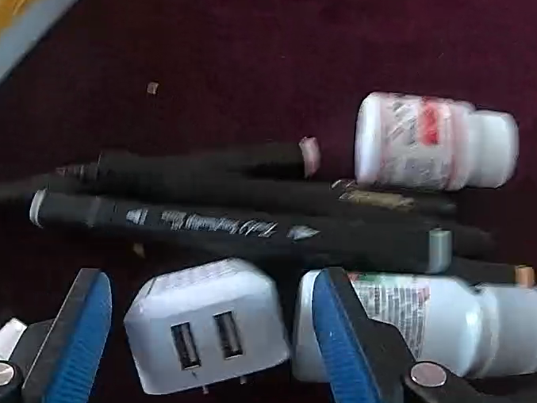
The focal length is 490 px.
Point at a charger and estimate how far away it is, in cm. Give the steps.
Location: (204, 324)
Endpoints: (129, 343), (278, 307)
Size in the image = sqrt((278 - 129)**2 + (343 - 307)**2) = 153 px
True size ~ 3.8 cm
Distance from the camera = focal length * true size / size in the image = 490 * 3.8 / 153 = 12.2 cm
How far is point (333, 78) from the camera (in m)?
0.240
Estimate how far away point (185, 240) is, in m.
0.155
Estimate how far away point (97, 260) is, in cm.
18.3
